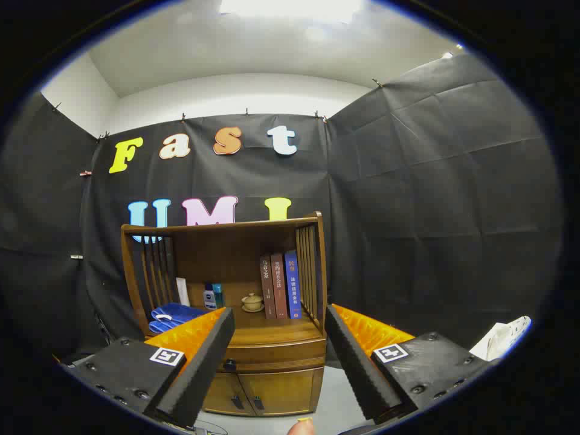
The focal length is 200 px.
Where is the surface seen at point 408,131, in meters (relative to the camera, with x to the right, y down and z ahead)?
(0.628, -0.523, 0.808)

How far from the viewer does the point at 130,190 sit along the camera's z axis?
1.019 m

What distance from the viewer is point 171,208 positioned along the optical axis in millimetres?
1081

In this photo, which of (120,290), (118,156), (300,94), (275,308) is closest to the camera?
(275,308)

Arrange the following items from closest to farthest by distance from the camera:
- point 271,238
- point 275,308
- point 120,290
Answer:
point 275,308 → point 271,238 → point 120,290

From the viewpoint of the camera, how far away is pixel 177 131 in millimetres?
1210

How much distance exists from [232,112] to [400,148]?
1.342m

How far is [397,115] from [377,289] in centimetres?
112.3

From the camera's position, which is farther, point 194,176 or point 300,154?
point 300,154

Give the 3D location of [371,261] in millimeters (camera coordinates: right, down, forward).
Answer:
(454, 277, 1010)

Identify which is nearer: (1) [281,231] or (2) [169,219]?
(1) [281,231]

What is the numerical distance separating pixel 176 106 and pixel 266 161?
1146 mm

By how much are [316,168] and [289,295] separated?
3.433 ft

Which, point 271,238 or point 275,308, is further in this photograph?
point 271,238

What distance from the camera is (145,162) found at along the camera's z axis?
1.088 m

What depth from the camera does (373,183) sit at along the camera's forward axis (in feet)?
3.409

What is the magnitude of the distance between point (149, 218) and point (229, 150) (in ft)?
2.468

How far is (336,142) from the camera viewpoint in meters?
1.377

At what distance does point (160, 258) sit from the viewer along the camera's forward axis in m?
0.619

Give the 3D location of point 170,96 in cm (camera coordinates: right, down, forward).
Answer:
(-115.5, -141.0, 133.7)

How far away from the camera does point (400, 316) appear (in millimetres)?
757

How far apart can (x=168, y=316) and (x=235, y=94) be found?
201.5 centimetres

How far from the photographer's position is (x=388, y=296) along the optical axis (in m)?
0.859
